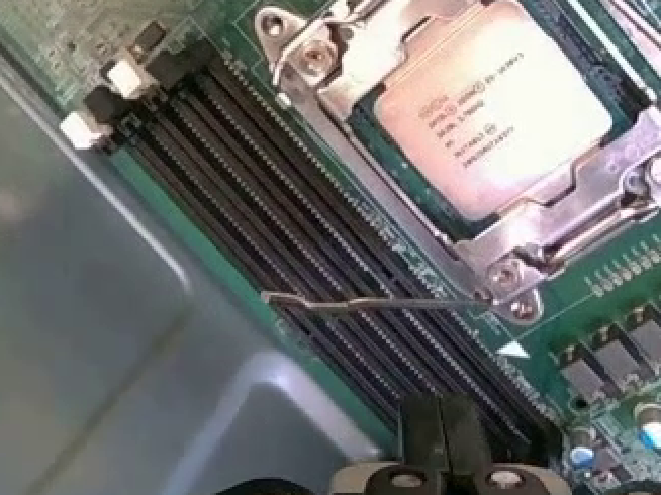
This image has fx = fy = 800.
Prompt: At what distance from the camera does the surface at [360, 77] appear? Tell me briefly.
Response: In this image, the depth of the surface at [360, 77] is roughly 7.1 in.

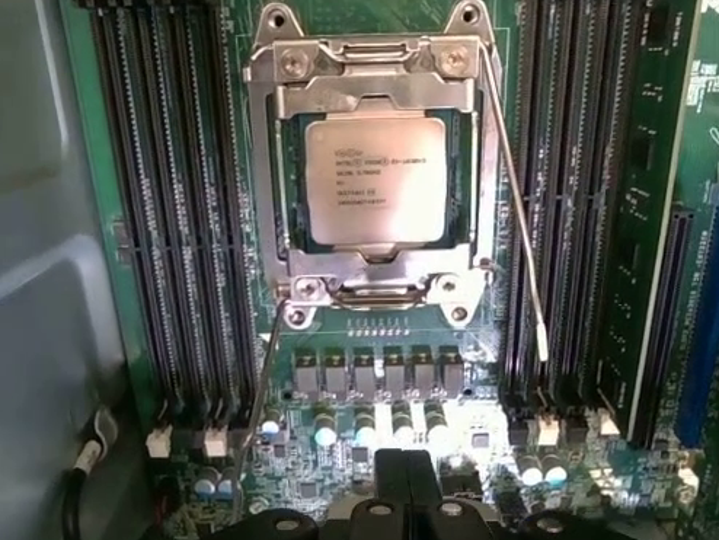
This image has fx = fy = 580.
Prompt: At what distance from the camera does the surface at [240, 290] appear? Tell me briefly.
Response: In this image, the depth of the surface at [240, 290] is roughly 7.6 in.

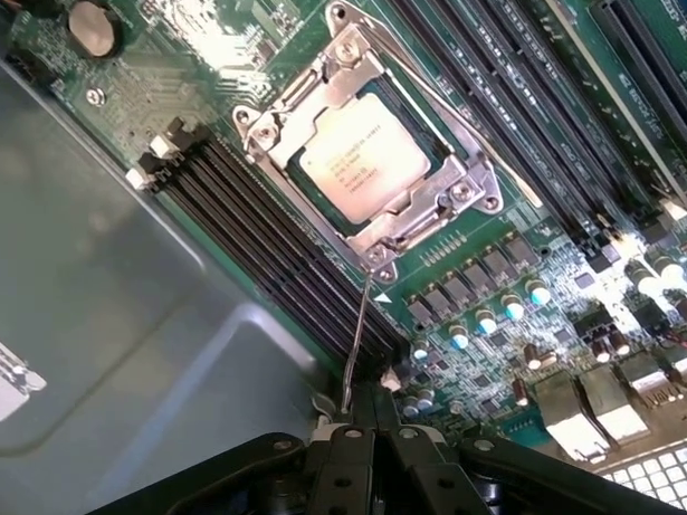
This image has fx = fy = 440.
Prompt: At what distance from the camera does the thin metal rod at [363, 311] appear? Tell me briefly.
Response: In this image, the depth of the thin metal rod at [363, 311] is roughly 8.3 in.

